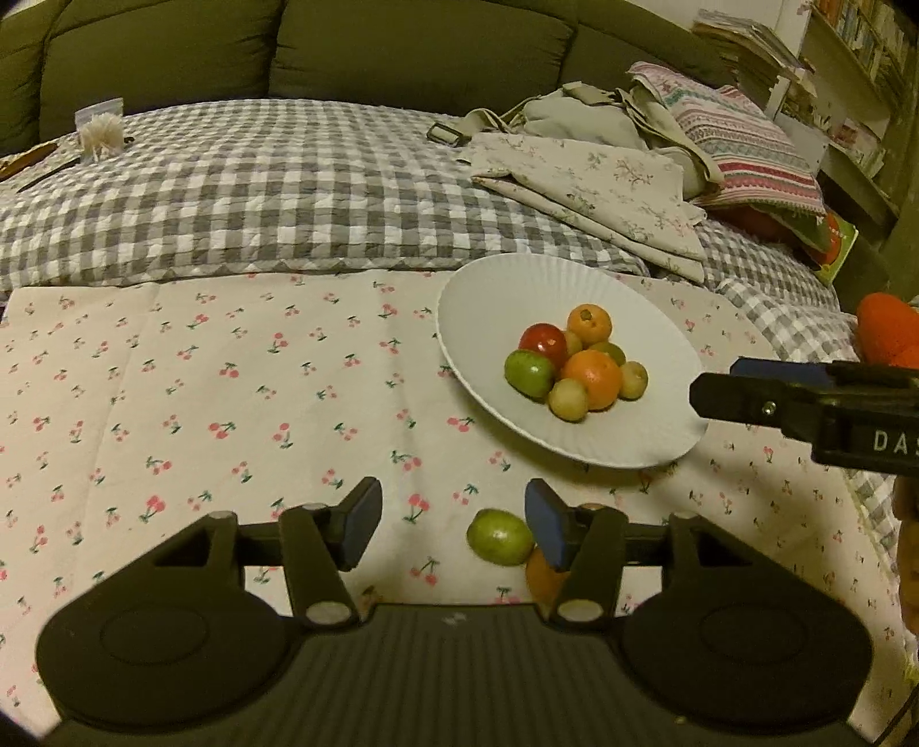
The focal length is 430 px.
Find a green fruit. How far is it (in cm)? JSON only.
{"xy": [498, 538], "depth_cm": 20.4}
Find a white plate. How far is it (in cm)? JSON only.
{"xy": [500, 298], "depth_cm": 33.1}
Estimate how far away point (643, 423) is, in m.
0.275
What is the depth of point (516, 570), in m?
0.213
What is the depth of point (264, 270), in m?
0.327
